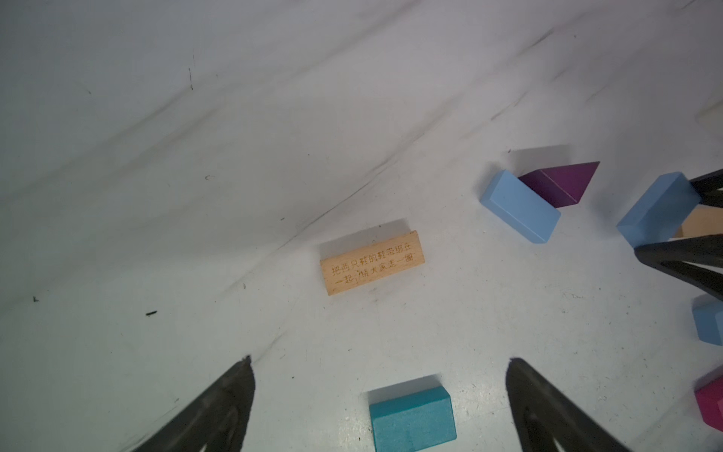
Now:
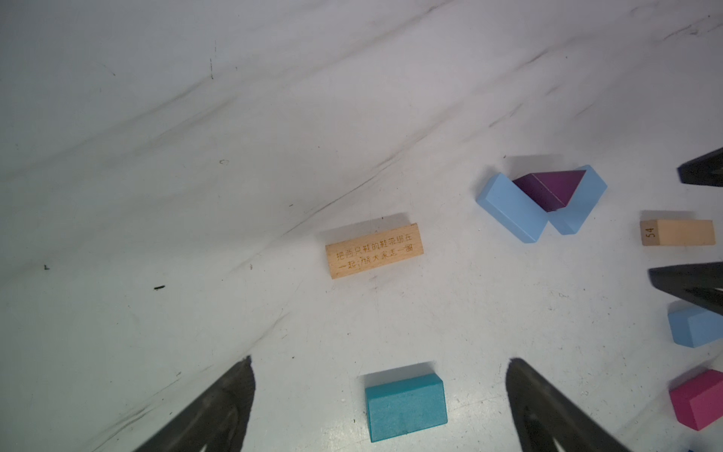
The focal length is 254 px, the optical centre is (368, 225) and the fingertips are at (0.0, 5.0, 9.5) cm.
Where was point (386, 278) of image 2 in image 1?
[386, 290]
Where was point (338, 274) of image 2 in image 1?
[334, 289]
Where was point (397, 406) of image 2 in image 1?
[403, 424]
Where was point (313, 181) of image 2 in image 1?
[305, 192]
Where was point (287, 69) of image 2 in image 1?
[271, 73]
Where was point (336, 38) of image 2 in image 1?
[322, 35]
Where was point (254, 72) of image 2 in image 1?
[236, 79]
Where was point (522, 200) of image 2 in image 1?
[529, 198]
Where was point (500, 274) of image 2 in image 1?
[508, 277]
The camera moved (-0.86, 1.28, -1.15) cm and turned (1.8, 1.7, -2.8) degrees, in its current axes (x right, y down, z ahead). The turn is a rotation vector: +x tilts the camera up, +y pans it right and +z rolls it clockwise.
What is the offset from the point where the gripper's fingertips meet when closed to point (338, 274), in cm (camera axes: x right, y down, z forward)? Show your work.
In image 1: (334, 289)
Lens distortion: small
With the camera's turn undone = (334, 289) rotated by (-1.8, -1.7, 2.8) degrees = (323, 296)
Disparity in y = 296 - 274 = 22 px
Pixels from centre = 296 - 225 = 71 px
Depth = (focal length * move down - pixels from centre * move ahead) / disparity = (254 * 1.28 - 71 * (-1.15)) / 22 = (325.12 - (-81.65)) / 22 = 406.77 / 22 = 18.5 cm
Right of the camera ~ -2.2 cm
Down from the camera ~ 3.3 cm
Offset = (right, down, depth) - fingertips = (-2.2, 3.3, 18.5) - (0.0, 5.0, 9.5) = (-2.2, -1.7, 9.0) cm
Would closing now pinch that exact spot? no
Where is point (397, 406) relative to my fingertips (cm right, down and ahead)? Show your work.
In image 1: (403, 424)
Lens distortion: small
With the camera's turn undone = (403, 424) rotated by (-1.8, -1.7, 2.8) degrees = (386, 438)
Disparity in y = 438 - 406 = 32 px
Pixels from centre = 438 - 225 = 213 px
Depth = (focal length * move down - pixels from centre * move ahead) / disparity = (254 * 1.28 - 213 * (-1.15)) / 32 = (325.12 - (-244.95)) / 32 = 570.07 / 32 = 17.8 cm
Right of the camera ~ 2.0 cm
Down from the camera ~ 11.9 cm
Offset = (right, down, depth) - fingertips = (2.0, 11.9, 17.8) - (0.0, 5.0, 9.5) = (2.0, 6.9, 8.3) cm
Would closing now pinch that exact spot? no
